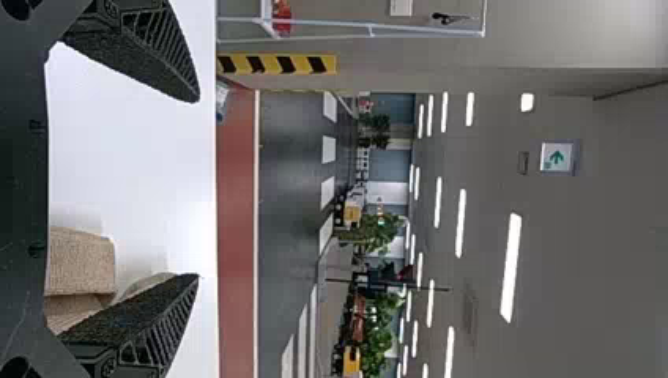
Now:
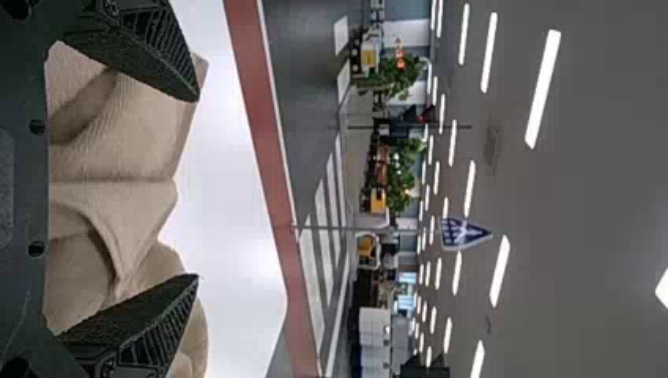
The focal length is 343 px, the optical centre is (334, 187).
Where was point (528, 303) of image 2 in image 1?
out of view
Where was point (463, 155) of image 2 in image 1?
[442, 320]
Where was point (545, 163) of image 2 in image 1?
[524, 339]
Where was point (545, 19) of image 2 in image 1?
[507, 202]
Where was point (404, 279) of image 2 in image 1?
out of view
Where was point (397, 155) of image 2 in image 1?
[375, 309]
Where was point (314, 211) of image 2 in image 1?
[279, 372]
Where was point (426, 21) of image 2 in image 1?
[405, 184]
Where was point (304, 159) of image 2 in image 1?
[276, 313]
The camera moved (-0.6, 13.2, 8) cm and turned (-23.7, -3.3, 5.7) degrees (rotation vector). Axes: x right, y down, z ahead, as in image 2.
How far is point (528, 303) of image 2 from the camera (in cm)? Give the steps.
In image 1: out of view, so can't triangulate
Estimated depth ~ 413.5 cm
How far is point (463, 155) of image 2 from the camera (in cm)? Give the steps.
In image 1: (442, 320)
Lens distortion: small
Corrected for the turn = (442, 320) rotated by (23.7, 3.3, -5.7) degrees = (462, 162)
Shift in y = 162 - 155 = 7 px, too small to triangulate
Estimated depth ~ 776.7 cm
